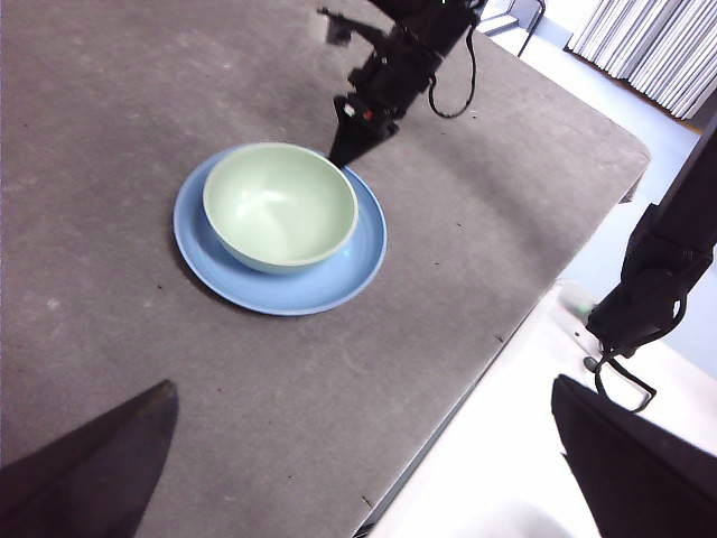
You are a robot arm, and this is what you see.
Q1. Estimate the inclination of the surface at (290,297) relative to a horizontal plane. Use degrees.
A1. 1

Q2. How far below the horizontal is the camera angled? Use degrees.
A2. 47

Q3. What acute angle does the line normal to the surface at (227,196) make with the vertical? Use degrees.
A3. 52

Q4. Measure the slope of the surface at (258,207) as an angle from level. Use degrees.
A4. 34

